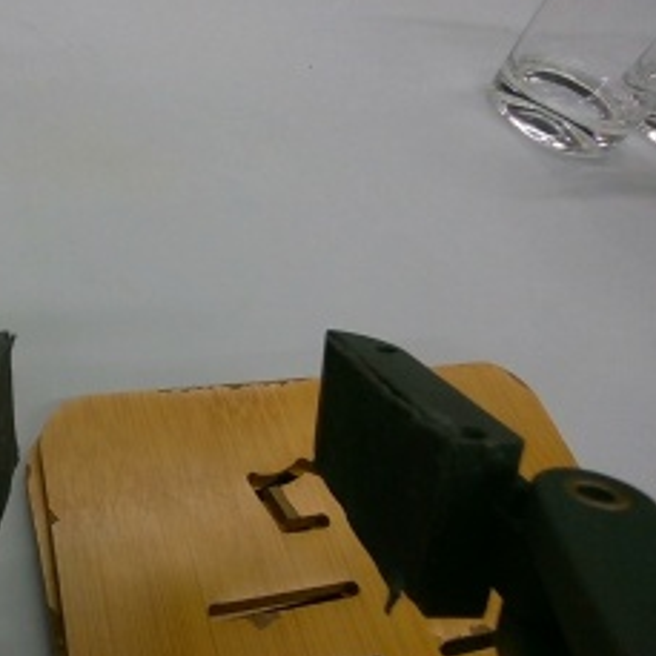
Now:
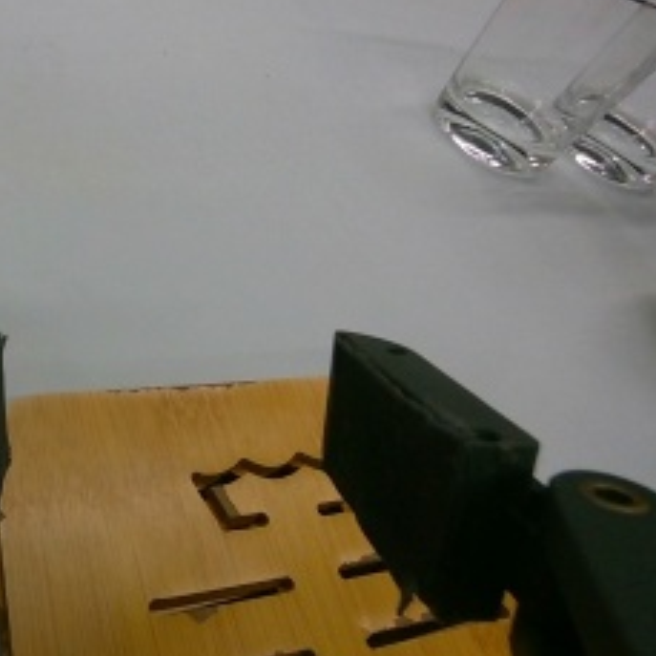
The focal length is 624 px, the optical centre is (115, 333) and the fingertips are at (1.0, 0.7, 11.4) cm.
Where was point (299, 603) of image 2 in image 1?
[365, 608]
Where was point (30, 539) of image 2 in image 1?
[83, 543]
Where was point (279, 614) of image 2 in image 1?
[344, 620]
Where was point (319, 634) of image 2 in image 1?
[388, 641]
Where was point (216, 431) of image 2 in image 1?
[271, 429]
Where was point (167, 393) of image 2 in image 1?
[219, 392]
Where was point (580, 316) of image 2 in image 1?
out of view
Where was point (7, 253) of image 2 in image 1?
[50, 256]
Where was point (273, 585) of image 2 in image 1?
[336, 590]
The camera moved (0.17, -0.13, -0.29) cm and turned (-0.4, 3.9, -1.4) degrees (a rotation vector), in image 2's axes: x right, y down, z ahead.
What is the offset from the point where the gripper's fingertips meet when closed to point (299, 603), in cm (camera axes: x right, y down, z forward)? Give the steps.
Same point in image 1: (365, 608)
Lens distortion: small
With the camera's turn undone = (365, 608) rotated by (0.4, -3.9, 1.4) degrees = (310, 602)
Disparity in x = 310 − 299 = 11 px
Pixels from centre = 310 − 115 = 195 px
Depth = (focal length × move right − pixels from centre × move ahead) / disparity = (624 × 0.17 − 195 × (-0.29)) / 11 = (106.08 − (-56.55)) / 11 = 162.63 / 11 = 14.8 cm
Right of the camera = (x − centre x) × depth / focal length = (299 − 115) × 14.8 / 624 = 4.4 cm
Down from the camera = (y − centre y) × depth / focal length = (603 − 333) × 14.8 / 624 = 6.4 cm
Offset = (right, down, depth) − fingertips = (4.4, 6.4, 14.8) − (1.0, 0.7, 11.4) = (3.4, 5.7, 3.4) cm
Would the fingertips close on that exact spot? no
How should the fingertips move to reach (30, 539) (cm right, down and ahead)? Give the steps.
Same point in image 1: (83, 543)
Lens distortion: small
With the camera's turn undone = (83, 543) rotated by (0.4, -3.9, 1.4) degrees = (35, 538)
Disparity in x = 35 − 30 = 5 px, too small to triangulate
Estimated depth ≈ 13.5 cm
Right of the camera = (x − centre x) × depth / focal length = (30 − 115) × 13.5 / 624 = -1.8 cm
Down from the camera = (y − centre y) × depth / focal length = (539 − 333) × 13.5 / 624 = 4.5 cm
Offset = (right, down, depth) − fingertips = (-1.8, 4.5, 13.5) − (1.0, 0.7, 11.4) = (-2.8, 3.8, 2.1) cm
Would the fingertips close on that exact spot? no
